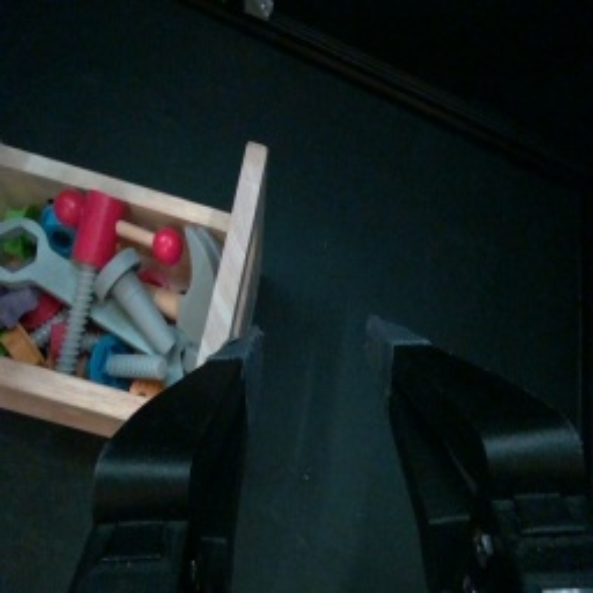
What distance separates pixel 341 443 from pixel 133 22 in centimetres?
38.8

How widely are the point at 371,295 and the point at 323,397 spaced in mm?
82

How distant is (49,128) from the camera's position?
0.337 metres

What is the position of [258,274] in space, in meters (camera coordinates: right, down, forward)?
(-0.032, -0.012, 0.293)

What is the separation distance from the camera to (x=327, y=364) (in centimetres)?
29.5

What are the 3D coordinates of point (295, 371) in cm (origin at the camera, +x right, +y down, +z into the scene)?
(-0.2, 4.6, 29.0)

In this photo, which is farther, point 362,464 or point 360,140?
point 360,140

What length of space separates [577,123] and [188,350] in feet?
1.342

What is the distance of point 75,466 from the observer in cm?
25.1

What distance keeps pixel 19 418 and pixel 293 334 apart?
0.203 m

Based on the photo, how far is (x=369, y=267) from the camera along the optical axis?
328 mm

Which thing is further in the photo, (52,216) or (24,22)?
(24,22)

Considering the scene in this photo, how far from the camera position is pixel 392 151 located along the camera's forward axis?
0.374 metres

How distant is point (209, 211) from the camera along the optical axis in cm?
24.7

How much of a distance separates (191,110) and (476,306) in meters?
0.307

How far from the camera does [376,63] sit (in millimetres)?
389

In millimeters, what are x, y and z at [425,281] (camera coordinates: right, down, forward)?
(115, -9, 329)

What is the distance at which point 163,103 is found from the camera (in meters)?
0.360

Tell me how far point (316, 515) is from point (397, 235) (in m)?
0.198

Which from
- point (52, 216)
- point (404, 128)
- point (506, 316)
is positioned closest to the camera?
point (52, 216)

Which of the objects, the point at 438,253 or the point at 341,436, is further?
the point at 438,253

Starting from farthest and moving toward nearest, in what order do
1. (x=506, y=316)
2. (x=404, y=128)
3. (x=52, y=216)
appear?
(x=404, y=128), (x=506, y=316), (x=52, y=216)

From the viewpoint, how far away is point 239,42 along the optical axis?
1.304 ft
